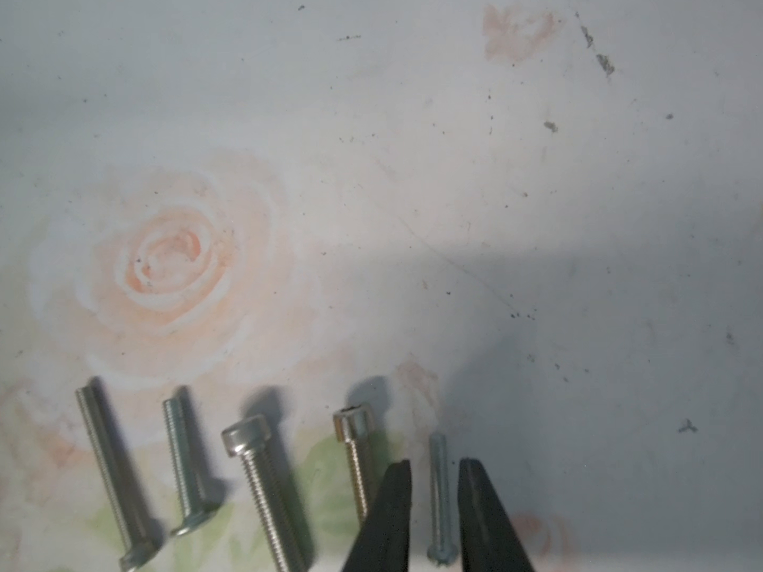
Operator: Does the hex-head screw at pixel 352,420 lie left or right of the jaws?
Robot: Left
